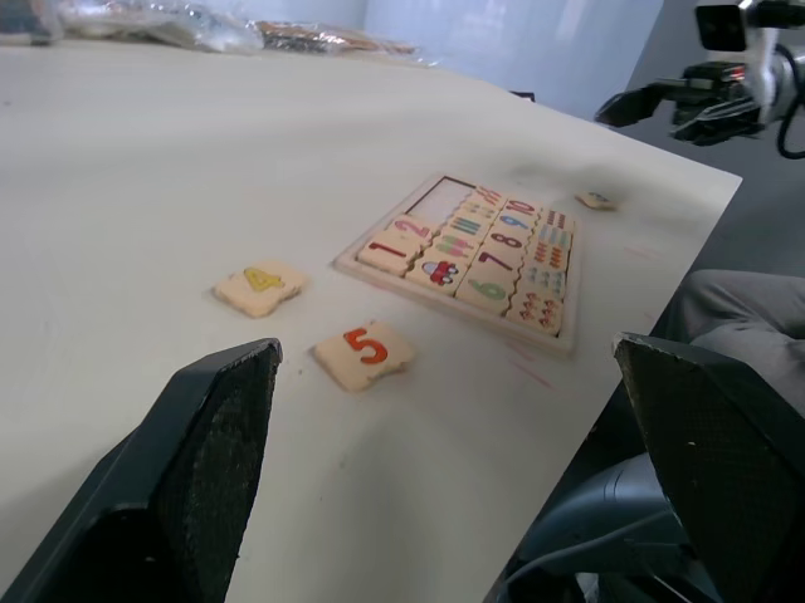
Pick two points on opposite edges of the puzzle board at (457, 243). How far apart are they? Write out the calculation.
True size ≈ 12.7 cm
Edge pixels: (385, 216), (578, 290)
Size in pixels = √((578 - 385)² + (290 - 216)²) = 207 px
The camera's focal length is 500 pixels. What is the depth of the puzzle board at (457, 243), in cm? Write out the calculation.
Distance from the camera = focal length · true size / size in pixels = 500 · 12.7 / 207 = 30.7 cm
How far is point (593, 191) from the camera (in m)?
0.489
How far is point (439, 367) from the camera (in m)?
0.210
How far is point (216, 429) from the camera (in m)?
0.071
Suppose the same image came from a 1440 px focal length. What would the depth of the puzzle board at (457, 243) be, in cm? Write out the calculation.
Distance from the camera = focal length · true size / size in pixels = 1440 · 12.7 / 207 = 88.3 cm
